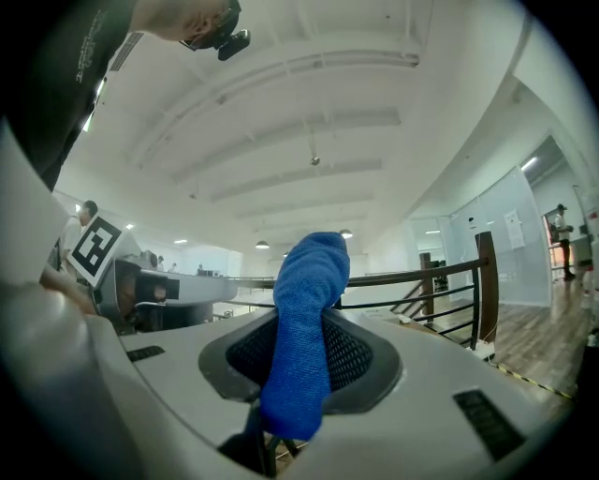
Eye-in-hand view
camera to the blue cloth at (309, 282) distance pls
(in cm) 10.5 centimeters or so.
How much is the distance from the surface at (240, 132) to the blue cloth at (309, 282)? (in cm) 319.0 centimeters
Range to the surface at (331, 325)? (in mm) It's 82 millimeters away.
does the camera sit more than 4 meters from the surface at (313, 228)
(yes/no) Yes.
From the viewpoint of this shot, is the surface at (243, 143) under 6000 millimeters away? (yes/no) Yes.
